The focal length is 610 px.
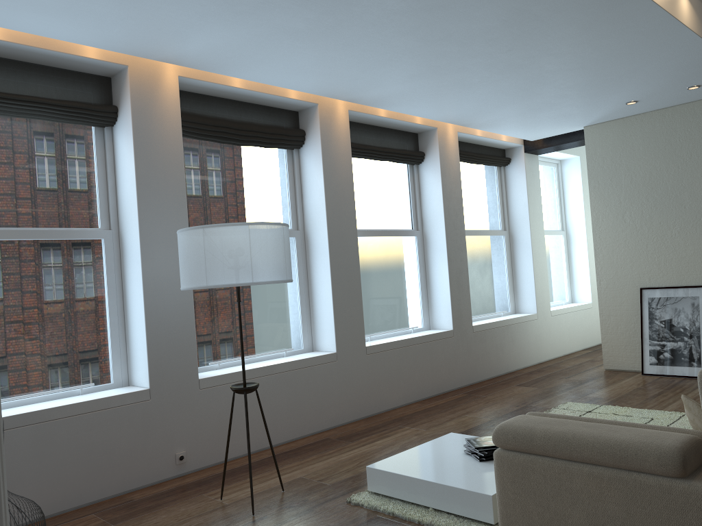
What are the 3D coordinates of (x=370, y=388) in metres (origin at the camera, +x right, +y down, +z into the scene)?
(0.19, 1.22, 5.91)

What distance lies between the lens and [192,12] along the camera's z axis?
11.8 feet

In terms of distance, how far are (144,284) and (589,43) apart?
3.77 meters

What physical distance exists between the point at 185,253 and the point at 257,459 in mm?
1947

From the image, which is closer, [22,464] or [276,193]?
[22,464]

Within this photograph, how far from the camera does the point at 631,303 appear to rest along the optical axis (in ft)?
23.5

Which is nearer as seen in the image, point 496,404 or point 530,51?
point 530,51

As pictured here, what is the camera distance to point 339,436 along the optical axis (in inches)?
206

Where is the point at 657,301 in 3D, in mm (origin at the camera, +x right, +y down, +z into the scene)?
(3483, 441, 6918)

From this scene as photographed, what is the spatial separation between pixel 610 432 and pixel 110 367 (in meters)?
3.50

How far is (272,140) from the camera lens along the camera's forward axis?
557cm

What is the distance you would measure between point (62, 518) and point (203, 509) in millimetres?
880

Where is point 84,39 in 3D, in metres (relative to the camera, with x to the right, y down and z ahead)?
(-1.69, -1.42, 3.86)

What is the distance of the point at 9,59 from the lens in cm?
409

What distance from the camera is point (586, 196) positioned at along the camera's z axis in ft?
31.8

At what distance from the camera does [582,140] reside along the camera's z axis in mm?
7798

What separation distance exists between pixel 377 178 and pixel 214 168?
6.87ft

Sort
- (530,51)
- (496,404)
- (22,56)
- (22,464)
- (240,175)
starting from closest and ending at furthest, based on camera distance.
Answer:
(22,464) → (22,56) → (530,51) → (240,175) → (496,404)

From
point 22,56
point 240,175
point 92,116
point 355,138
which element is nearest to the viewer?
point 22,56

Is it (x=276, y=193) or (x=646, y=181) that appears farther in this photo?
(x=646, y=181)

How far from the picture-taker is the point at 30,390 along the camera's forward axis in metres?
4.08

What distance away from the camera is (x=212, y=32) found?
3904mm

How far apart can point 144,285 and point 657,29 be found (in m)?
4.14
